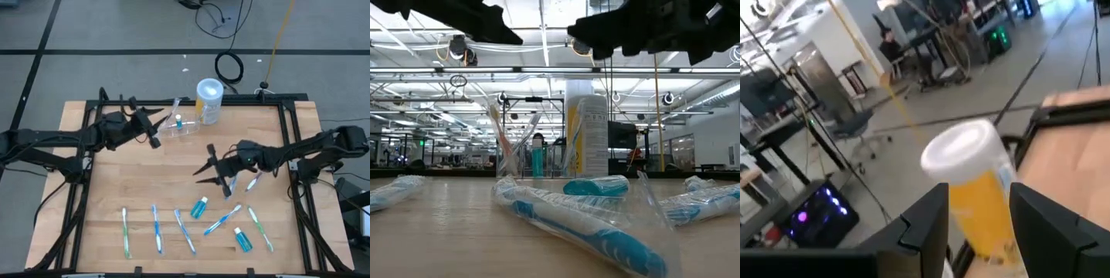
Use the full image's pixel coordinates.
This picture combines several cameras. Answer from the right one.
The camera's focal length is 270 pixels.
From the current fingertip position, the yellow container near (981, 200) is reached by moving 2 cm right, 12 cm down and 19 cm forward.
